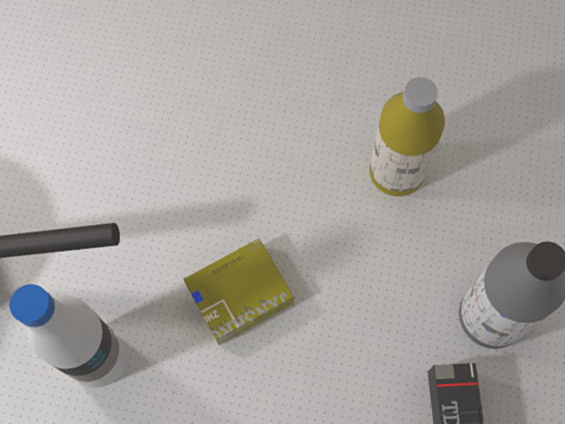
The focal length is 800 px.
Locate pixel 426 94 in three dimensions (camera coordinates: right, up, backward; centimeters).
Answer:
(13.1, 10.7, -72.9)

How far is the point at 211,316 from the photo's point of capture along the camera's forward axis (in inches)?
32.00

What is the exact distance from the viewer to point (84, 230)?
74.9 cm

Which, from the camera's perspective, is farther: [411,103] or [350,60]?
[350,60]

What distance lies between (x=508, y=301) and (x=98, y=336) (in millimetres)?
359

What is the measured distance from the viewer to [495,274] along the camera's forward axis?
27.68 inches

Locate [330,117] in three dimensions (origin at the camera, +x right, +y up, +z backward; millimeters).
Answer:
(55, 108, -922)

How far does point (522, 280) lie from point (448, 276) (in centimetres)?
17.9

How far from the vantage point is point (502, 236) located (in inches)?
34.21

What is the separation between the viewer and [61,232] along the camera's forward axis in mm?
753

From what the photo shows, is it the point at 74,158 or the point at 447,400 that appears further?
the point at 74,158

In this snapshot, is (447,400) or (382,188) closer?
(447,400)

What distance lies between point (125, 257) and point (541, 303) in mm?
431

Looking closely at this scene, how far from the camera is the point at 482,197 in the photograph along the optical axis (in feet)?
2.904

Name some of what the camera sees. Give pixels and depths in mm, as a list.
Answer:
- bottle (514, 293): 687 mm

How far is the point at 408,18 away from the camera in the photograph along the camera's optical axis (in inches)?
38.10

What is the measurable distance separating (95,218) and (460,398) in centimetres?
42.8

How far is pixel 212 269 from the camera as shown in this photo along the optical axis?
0.830m
